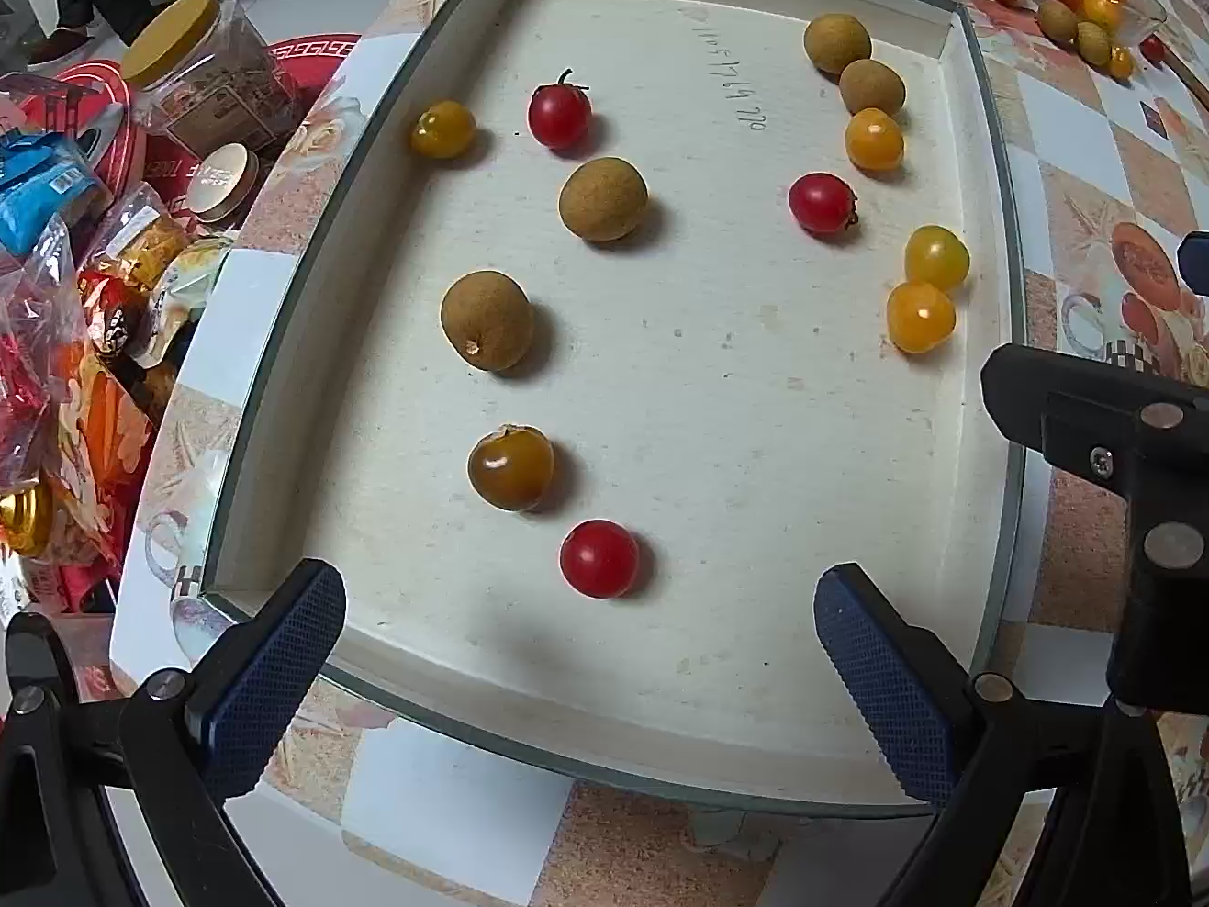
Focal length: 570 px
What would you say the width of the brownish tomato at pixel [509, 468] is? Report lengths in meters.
Best guess: 0.022 m.
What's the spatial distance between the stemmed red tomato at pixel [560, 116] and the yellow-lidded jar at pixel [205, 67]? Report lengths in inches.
About 15.3 in.
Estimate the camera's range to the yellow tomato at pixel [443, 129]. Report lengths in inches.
The yellow tomato at pixel [443, 129] sits about 7.0 in away.
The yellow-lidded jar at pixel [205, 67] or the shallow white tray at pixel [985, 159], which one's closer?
The closer one is the shallow white tray.
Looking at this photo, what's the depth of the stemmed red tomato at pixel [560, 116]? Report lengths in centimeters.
Roughly 17.2 cm.
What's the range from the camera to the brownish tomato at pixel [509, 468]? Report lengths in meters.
Looks like 0.141 m.
